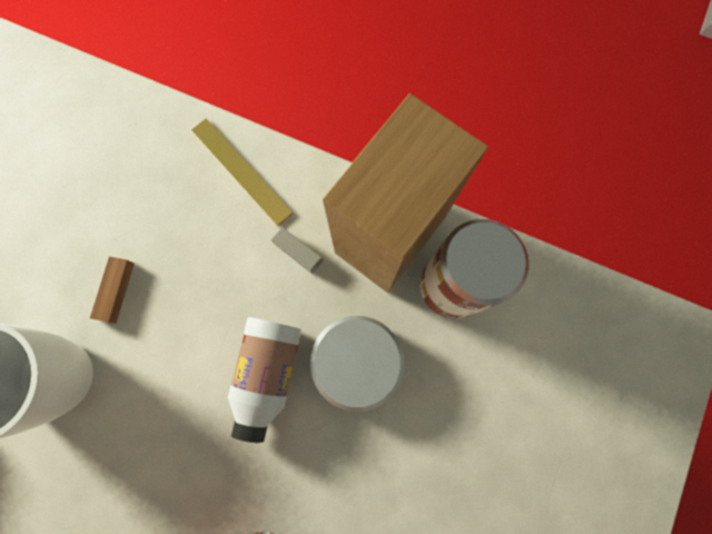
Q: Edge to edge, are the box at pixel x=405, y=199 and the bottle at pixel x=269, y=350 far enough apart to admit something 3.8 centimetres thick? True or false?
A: true
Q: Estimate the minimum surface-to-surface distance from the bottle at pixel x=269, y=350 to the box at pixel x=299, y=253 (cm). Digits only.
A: 5.6
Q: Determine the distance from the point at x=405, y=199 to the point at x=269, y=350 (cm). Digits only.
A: 18.3
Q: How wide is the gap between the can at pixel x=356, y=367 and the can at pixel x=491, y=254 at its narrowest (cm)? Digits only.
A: 4.6
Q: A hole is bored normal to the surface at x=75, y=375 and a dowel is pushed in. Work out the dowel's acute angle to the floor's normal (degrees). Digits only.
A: 83
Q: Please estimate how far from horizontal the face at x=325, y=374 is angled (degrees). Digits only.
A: 0
